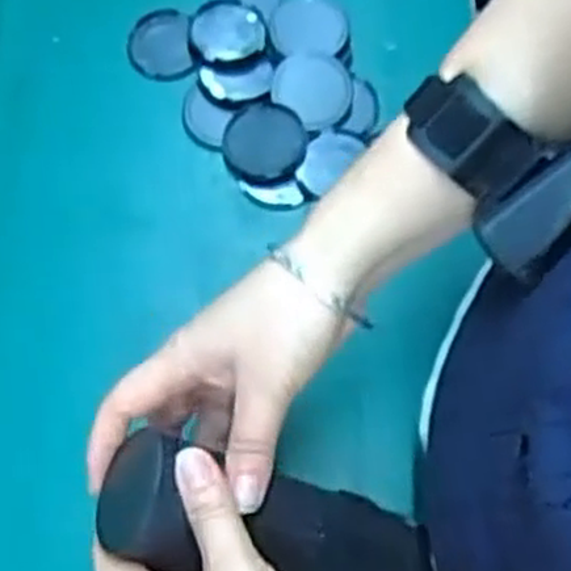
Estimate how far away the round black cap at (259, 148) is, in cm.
60.6
